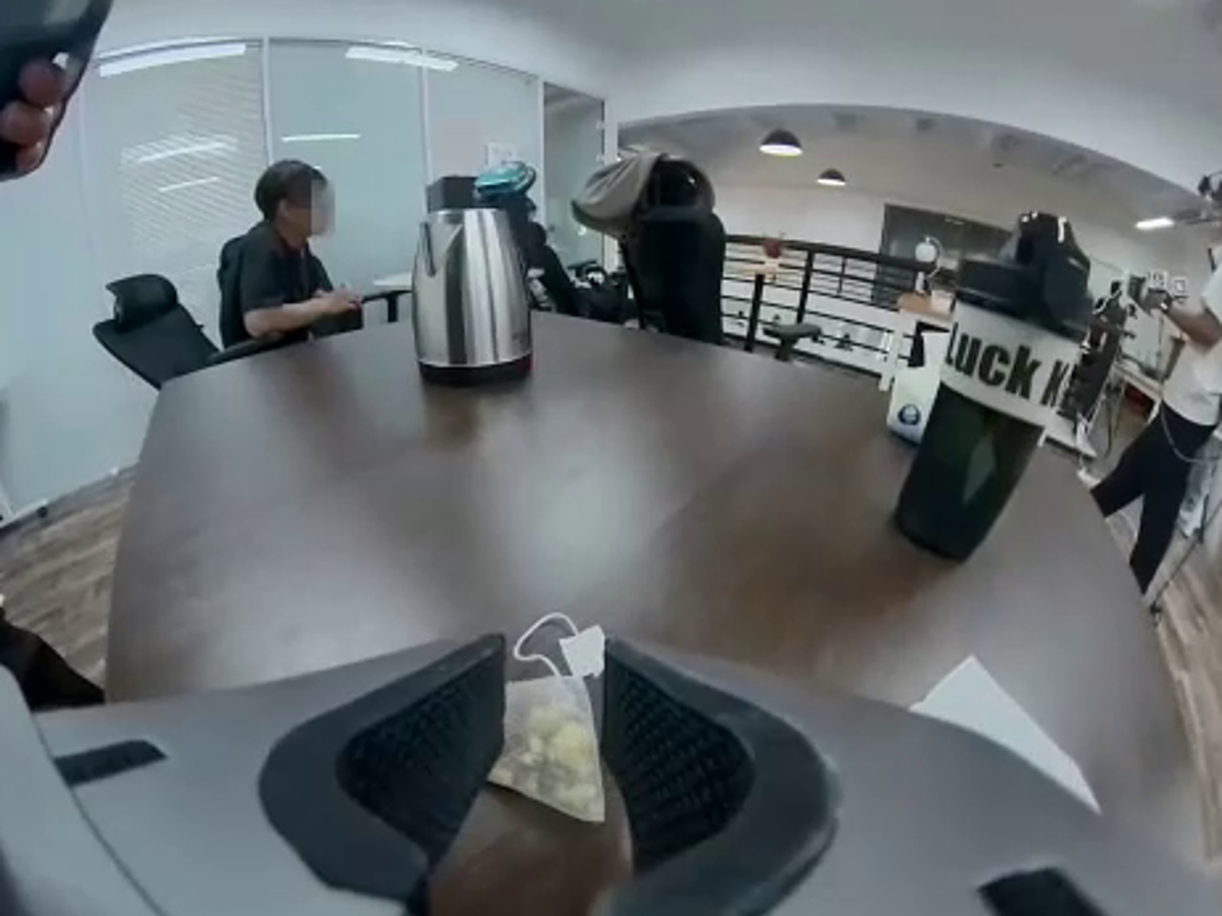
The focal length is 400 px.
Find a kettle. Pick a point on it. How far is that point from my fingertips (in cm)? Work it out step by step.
Where the fingertips would meet: at (533, 635), depth ≈ 10.7 cm
Kettle: at (468, 270), depth ≈ 42.7 cm
Forward = object depth - fingertip depth = 42.7 - 10.7 = 32.0 cm
Right of the fingertips ≈ -9.5 cm
Down from the fingertips ≈ -25.7 cm
Distance = sqrt(forward^2 + right^2 + down^2) = sqrt(32.0^2 + (-9.5)^2 + (-25.7)^2) = 42.1 cm
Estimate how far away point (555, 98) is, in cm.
297.5
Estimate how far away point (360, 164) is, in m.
2.170
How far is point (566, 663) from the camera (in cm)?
16.8
